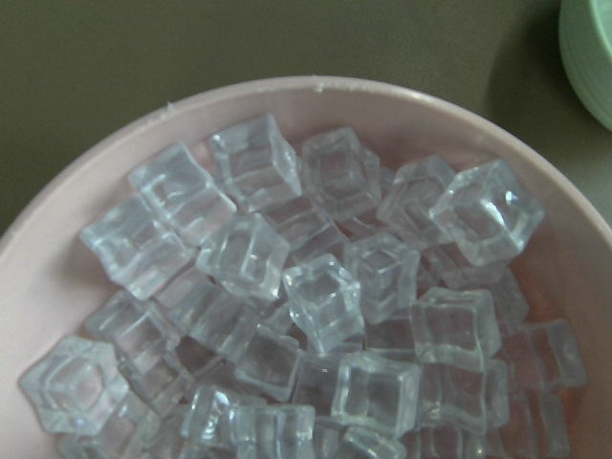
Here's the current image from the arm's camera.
Give me the width of the ice near column 141, row 253, please. [cm]
Answer: Maybe 2.3 centimeters.
What is the distance between the camera and the ice near column 141, row 253 (cm)?
Answer: 14.0 centimeters.
